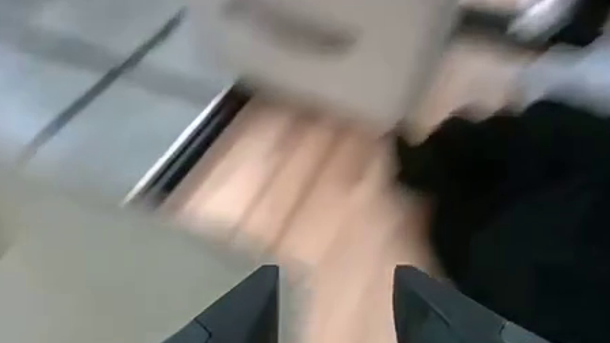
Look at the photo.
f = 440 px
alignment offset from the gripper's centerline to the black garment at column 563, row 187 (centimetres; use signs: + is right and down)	+21.9, +5.6
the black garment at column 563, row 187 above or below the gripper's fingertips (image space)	above
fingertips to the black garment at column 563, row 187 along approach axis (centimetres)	27.5
